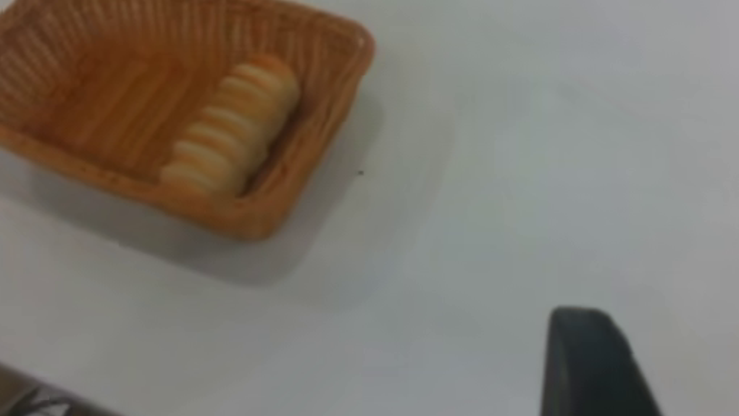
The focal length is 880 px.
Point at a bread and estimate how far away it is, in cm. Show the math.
Location: (216, 152)
Opposite edges: (203, 108), (267, 154)
Size in the image = √((267 - 203)² + (154 - 108)²) = 79 px
Physical size ≈ 5.9 cm
Depth = focal length · physical size / size in the image = 880 · 5.9 / 79 = 65.7 cm
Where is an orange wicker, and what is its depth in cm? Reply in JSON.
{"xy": [84, 78], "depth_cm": 77.0}
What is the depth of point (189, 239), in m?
0.67
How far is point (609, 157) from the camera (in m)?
0.69
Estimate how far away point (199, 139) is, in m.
0.64
